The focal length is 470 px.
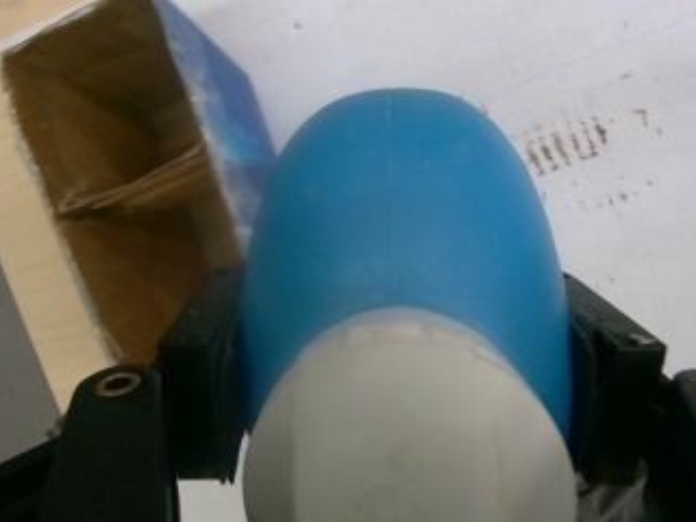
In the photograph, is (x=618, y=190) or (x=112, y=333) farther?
(x=618, y=190)

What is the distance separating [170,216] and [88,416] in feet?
1.13

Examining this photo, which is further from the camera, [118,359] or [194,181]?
[194,181]

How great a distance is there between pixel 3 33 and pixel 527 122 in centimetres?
48.6

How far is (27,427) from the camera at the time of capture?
118.9 cm

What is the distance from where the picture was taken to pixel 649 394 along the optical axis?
0.07 metres

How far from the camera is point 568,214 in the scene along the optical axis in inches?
15.54

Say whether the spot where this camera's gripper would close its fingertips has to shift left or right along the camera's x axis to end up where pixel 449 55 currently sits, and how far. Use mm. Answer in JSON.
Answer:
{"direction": "right", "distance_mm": 76}

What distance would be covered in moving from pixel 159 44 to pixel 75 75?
6.0cm

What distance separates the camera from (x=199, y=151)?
0.25 m

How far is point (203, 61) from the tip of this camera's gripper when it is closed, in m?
0.23

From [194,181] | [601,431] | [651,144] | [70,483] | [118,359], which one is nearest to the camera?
[70,483]

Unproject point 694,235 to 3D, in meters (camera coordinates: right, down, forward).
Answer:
(0.283, -0.020, 0.388)

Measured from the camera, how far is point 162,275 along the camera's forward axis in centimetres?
34.2

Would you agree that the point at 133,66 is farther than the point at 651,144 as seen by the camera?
No

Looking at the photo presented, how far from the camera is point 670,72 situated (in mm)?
377

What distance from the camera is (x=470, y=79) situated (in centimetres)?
39.1

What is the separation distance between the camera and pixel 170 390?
0.233 ft

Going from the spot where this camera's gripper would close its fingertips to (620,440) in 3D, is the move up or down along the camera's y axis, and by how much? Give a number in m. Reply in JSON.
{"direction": "down", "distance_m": 0.021}

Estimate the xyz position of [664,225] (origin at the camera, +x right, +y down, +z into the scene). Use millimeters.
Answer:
(259, -29, 389)

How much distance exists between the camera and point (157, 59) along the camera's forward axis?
328 mm

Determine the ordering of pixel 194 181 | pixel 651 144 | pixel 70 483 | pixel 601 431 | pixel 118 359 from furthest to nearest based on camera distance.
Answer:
pixel 651 144, pixel 194 181, pixel 118 359, pixel 601 431, pixel 70 483

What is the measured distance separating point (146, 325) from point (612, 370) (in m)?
0.29

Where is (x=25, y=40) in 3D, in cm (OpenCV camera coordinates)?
(-18.7, -12.8, 26.7)

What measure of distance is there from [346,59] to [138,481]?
0.40 metres

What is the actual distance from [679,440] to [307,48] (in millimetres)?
401

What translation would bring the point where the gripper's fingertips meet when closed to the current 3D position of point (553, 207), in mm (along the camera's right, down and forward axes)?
(164, -52, 282)
